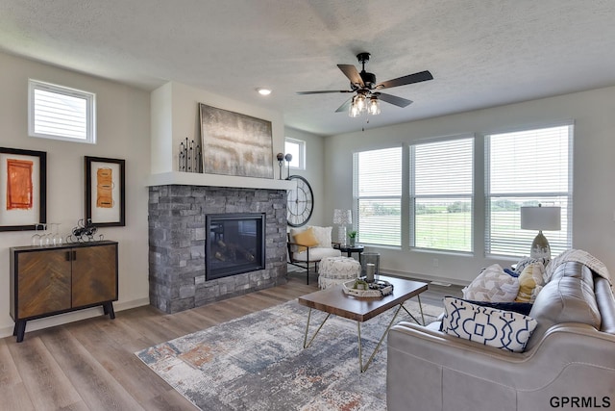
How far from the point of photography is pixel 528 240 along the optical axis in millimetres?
4805

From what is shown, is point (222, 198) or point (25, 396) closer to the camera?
point (25, 396)

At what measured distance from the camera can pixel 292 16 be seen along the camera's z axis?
8.49 ft

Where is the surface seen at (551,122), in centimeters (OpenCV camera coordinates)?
(344, -117, 458)

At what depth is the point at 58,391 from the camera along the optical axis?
2.31 metres

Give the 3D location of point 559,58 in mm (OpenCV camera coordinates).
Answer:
(2601, -1516, 3346)

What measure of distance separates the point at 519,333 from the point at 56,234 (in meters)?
4.32

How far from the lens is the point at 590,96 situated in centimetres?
434

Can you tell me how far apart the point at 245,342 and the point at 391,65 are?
322cm

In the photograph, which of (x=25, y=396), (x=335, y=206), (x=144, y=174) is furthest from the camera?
(x=335, y=206)

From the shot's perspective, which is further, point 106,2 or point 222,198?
point 222,198

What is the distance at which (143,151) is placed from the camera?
169 inches

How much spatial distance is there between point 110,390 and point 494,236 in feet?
17.1

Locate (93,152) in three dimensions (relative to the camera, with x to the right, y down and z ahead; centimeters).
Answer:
(-255, -63, 387)

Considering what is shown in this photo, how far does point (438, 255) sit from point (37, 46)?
5941mm

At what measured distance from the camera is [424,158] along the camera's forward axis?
5805 millimetres

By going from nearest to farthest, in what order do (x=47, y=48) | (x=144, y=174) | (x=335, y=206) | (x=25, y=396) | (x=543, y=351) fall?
1. (x=543, y=351)
2. (x=25, y=396)
3. (x=47, y=48)
4. (x=144, y=174)
5. (x=335, y=206)

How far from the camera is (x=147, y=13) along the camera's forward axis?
8.38ft

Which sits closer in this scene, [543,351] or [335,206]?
[543,351]

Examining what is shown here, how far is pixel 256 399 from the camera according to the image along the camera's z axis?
2197 mm

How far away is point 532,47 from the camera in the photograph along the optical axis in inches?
122

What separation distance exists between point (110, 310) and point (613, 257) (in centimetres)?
628

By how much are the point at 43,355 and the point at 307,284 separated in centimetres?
341
